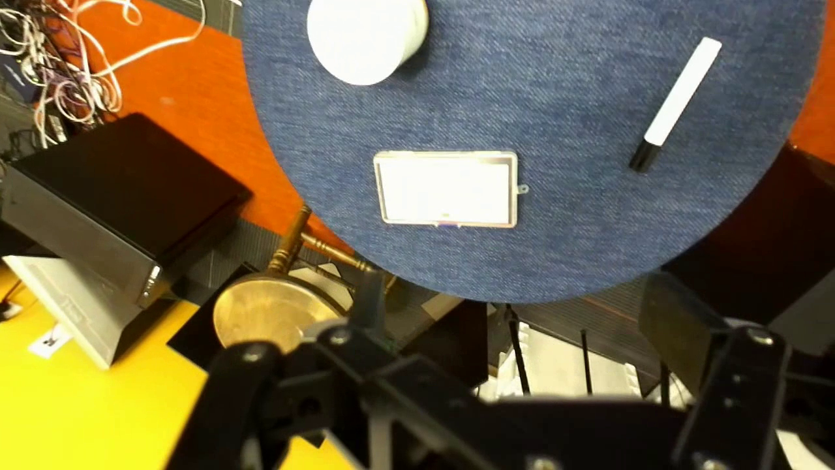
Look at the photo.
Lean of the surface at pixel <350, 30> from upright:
75 degrees
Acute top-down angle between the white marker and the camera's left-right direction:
73 degrees
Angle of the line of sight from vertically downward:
34 degrees
